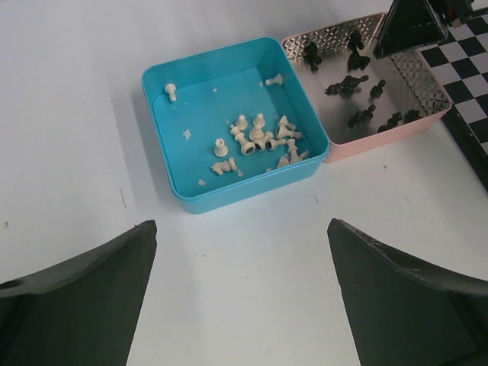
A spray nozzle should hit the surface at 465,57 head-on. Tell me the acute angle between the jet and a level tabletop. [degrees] 89
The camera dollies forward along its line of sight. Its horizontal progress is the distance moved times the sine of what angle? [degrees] 20
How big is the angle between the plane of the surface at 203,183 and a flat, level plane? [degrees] 1
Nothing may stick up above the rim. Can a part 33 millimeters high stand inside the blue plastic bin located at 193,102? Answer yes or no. yes
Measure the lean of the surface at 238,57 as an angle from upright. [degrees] 1
